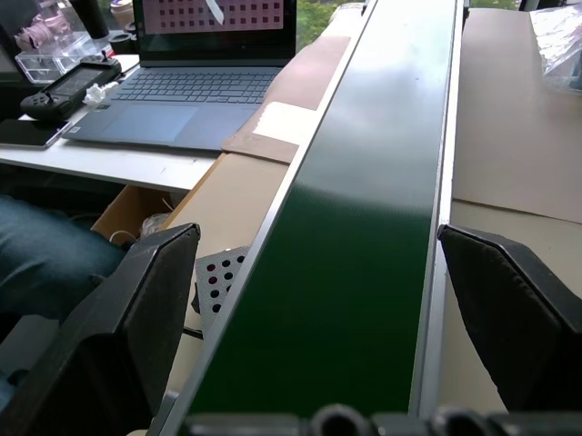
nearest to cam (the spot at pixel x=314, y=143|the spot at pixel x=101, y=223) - the spot at pixel x=314, y=143
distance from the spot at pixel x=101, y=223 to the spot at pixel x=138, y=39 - 42cm
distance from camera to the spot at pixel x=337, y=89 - 25cm
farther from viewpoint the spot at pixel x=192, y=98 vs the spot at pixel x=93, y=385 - the spot at pixel x=192, y=98
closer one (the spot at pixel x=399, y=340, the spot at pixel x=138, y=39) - the spot at pixel x=399, y=340
